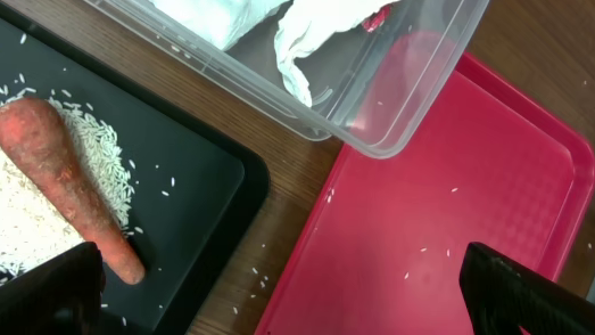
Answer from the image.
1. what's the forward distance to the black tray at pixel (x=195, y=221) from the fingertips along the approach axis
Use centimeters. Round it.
16 cm
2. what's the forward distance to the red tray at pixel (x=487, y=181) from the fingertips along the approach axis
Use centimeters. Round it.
24 cm
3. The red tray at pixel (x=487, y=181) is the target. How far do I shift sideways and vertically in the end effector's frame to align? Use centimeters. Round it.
Right by 21 cm / down by 14 cm
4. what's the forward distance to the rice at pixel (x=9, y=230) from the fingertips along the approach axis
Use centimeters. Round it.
12 cm
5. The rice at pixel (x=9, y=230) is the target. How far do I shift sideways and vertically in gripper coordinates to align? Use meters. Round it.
Left by 0.19 m / down by 0.10 m
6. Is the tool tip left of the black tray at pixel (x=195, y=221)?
No
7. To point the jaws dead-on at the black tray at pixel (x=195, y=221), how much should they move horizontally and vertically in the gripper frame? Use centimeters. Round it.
Left by 7 cm / down by 12 cm
